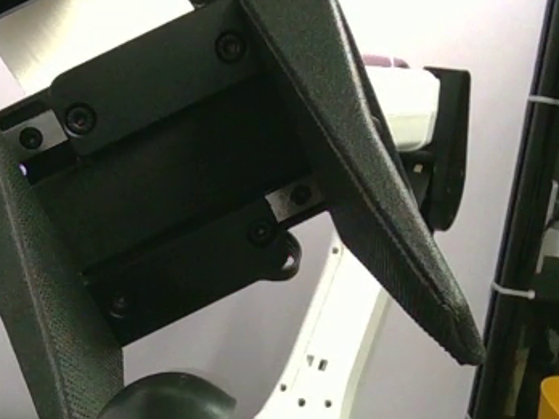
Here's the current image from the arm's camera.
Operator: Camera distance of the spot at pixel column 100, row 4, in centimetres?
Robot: 16.9 cm
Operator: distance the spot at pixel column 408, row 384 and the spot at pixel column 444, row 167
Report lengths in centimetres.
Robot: 34.4 cm
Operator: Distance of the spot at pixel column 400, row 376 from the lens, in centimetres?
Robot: 80.7 cm
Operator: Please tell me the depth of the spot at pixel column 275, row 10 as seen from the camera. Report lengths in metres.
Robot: 0.145 m
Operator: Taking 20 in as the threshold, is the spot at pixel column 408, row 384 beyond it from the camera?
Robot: Yep
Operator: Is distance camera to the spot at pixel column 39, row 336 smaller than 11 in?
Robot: Yep
